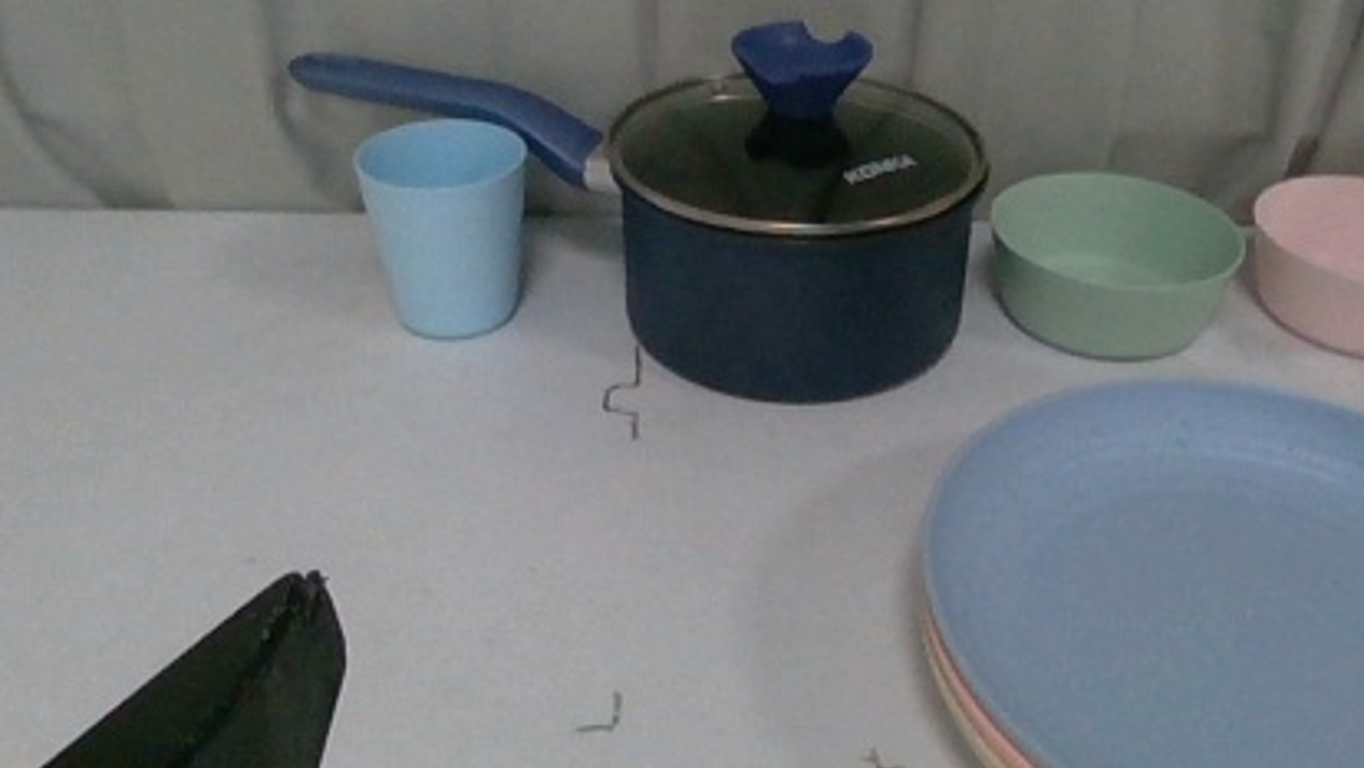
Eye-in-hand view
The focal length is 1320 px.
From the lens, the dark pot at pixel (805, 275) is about 531 mm away.
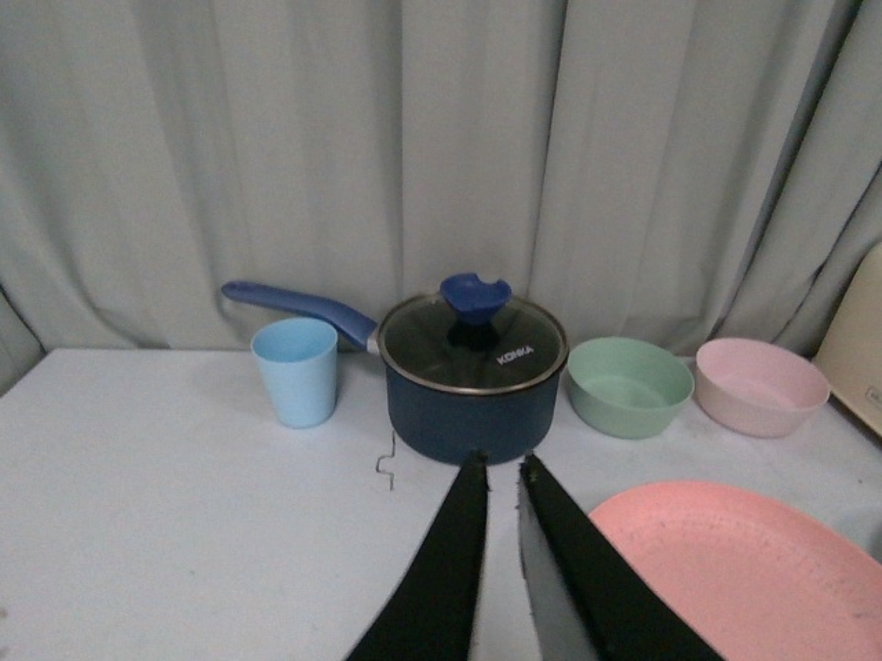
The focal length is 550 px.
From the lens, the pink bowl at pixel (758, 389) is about 578 mm away.
